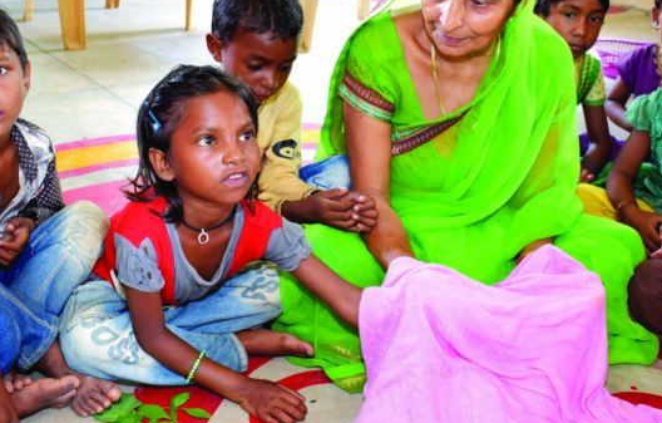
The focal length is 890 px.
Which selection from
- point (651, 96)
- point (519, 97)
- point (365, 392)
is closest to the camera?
point (365, 392)

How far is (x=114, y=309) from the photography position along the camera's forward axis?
214cm

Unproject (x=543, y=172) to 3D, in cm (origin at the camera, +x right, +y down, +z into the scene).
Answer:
(58, -11, 242)

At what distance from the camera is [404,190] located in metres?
2.50

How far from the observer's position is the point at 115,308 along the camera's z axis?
215 cm

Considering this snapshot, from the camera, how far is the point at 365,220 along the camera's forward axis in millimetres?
2251

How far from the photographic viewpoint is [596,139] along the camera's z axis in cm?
321

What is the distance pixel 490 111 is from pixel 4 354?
4.34ft

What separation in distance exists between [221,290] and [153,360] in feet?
0.91

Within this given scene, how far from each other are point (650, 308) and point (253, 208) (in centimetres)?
111

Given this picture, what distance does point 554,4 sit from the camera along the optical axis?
2.93m

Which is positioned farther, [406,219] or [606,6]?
[606,6]

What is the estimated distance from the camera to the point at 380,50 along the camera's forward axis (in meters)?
2.33

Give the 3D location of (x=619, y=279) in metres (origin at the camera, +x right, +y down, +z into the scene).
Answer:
(0.78, 0.18, 2.42)

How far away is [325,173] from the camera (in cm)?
257

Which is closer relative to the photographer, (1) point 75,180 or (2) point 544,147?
(2) point 544,147

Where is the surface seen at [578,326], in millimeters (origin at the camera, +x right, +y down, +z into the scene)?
(548, 255, 1978)

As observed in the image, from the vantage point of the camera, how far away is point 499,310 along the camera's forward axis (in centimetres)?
196

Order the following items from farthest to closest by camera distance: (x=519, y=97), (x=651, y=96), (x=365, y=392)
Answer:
1. (x=651, y=96)
2. (x=519, y=97)
3. (x=365, y=392)

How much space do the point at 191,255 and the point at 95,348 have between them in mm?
300

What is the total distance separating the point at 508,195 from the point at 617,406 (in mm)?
631

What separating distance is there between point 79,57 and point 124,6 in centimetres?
120

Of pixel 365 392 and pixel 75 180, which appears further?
pixel 75 180
